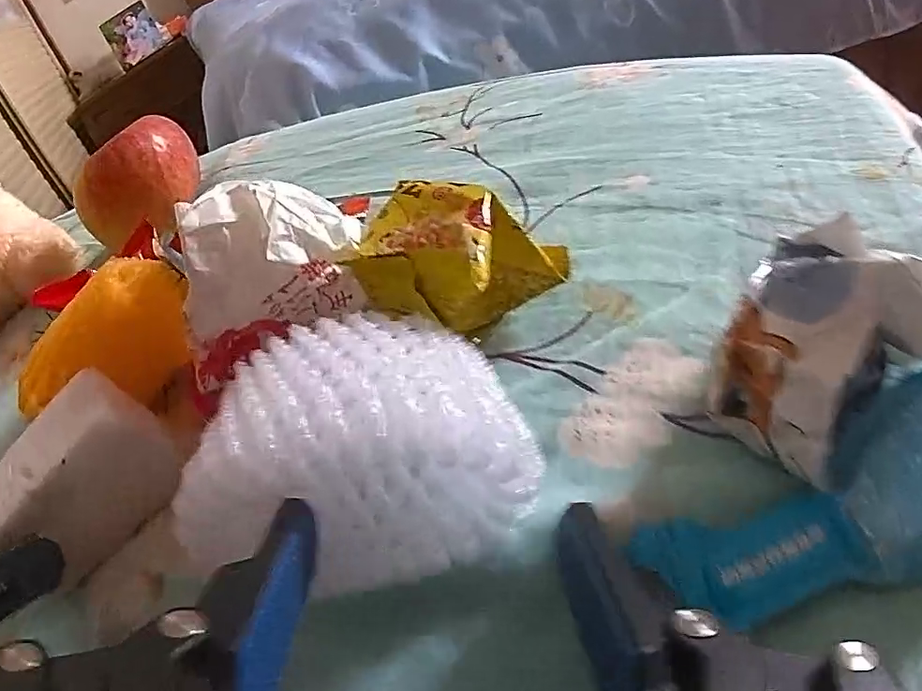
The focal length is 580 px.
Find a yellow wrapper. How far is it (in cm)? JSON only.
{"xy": [457, 257], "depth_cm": 15.0}
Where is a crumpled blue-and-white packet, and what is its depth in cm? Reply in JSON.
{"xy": [811, 339], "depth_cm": 9.6}
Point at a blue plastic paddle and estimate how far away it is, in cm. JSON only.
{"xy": [861, 510], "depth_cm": 9.0}
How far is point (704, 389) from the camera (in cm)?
14.1
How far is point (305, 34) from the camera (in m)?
0.450
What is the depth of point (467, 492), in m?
0.113
